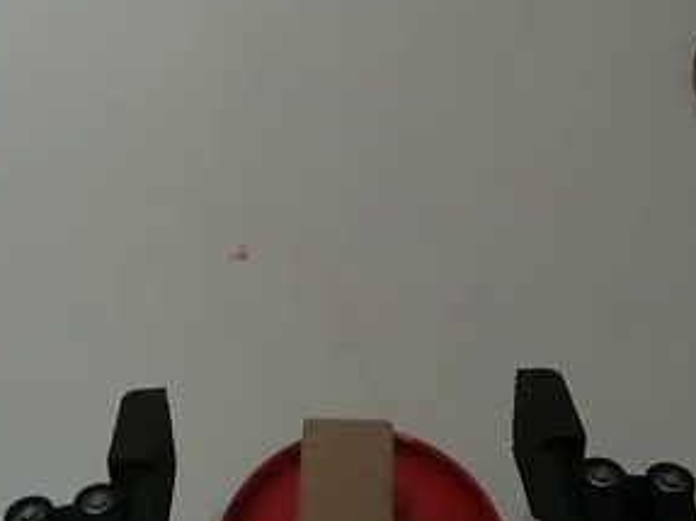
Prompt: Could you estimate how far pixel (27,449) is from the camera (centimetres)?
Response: 24.2 centimetres.

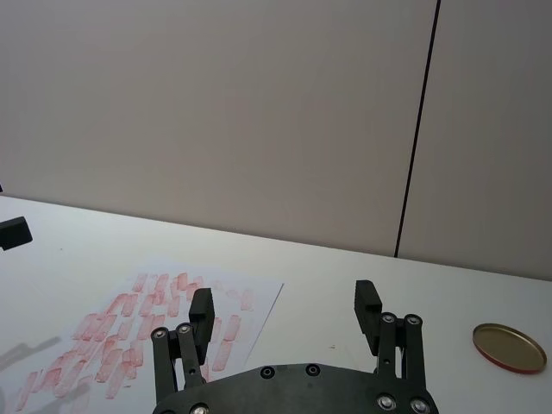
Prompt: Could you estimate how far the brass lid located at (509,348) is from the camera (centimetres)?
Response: 35.7 centimetres.

